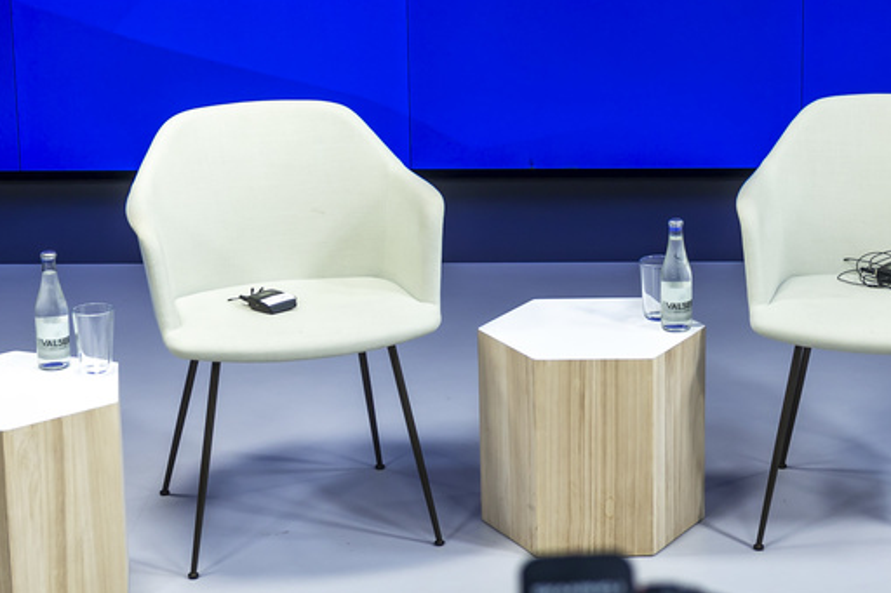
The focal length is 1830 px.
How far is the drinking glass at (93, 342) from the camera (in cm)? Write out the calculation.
Edges: (93, 302), (93, 374)
True size ≈ 14.9 cm
Size in the image = 374 - 302 = 72 px
Depth = focal length × true size / size in the image = 1830 × 14.9 / 72 = 378.7 cm
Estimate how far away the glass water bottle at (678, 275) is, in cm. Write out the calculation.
Edges: (677, 218), (676, 331)
True size ≈ 24.8 cm
Size in the image = √((677 - 676)² + (331 - 218)²) = 113 px
Depth = focal length × true size / size in the image = 1830 × 24.8 / 113 = 401.6 cm
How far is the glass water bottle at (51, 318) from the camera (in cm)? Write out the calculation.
Edges: (49, 250), (55, 369)
True size ≈ 24.9 cm
Size in the image = √((55 - 49)² + (369 - 250)²) = 119 px
Depth = focal length × true size / size in the image = 1830 × 24.9 / 119 = 382.9 cm
